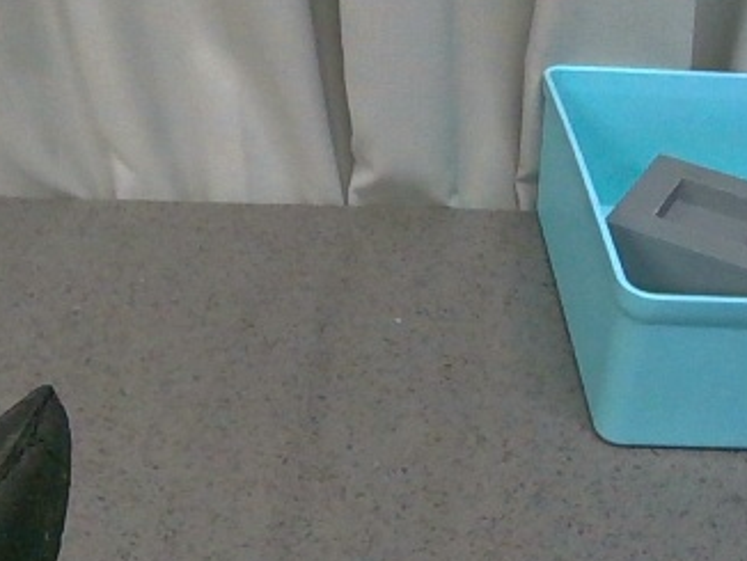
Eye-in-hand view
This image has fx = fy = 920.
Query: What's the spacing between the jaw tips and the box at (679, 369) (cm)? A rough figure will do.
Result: 35
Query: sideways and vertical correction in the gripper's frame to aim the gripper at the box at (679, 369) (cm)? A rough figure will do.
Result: 14 to the right; 19 down
